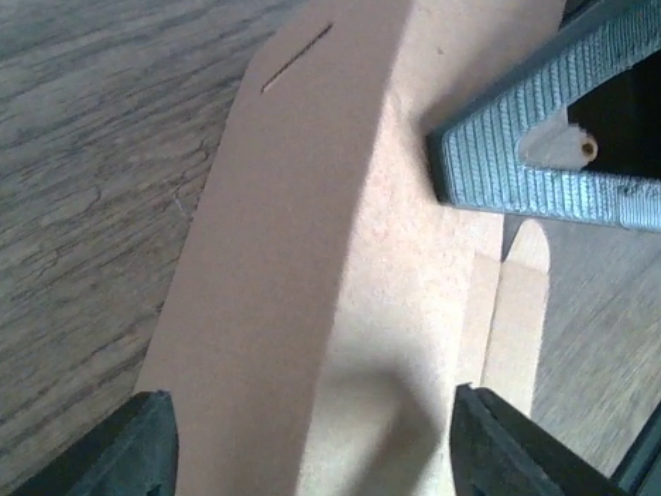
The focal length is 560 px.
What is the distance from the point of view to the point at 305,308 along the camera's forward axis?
106 mm

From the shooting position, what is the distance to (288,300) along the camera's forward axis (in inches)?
4.46

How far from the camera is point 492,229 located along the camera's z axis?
0.11 metres

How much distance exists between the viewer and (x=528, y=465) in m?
0.07

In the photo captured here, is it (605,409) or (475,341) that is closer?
(475,341)

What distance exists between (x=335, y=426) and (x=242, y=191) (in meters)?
0.09

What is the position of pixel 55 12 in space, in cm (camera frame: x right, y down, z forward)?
(-10.0, -8.6, 19.2)

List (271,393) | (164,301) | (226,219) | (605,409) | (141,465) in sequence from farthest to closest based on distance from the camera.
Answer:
1. (605,409)
2. (164,301)
3. (226,219)
4. (271,393)
5. (141,465)

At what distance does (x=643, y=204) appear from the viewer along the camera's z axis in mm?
106

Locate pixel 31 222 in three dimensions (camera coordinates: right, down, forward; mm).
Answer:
(-102, -9, 183)

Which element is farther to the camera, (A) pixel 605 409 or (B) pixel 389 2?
(A) pixel 605 409

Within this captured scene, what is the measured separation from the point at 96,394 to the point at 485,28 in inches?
6.61

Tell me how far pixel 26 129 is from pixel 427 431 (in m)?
0.17

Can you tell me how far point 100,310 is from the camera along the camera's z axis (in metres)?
0.19

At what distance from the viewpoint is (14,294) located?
0.18m

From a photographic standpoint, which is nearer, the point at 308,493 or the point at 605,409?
the point at 308,493

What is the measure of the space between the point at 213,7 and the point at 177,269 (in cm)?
11.1

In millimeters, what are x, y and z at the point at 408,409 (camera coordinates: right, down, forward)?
(14, 29, 100)

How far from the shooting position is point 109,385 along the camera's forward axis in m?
0.19

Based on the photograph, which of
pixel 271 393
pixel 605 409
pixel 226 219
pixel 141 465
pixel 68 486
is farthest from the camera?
pixel 605 409

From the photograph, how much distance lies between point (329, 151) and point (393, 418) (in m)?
0.06

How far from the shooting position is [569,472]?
6.6 cm

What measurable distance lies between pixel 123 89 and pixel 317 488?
168 mm
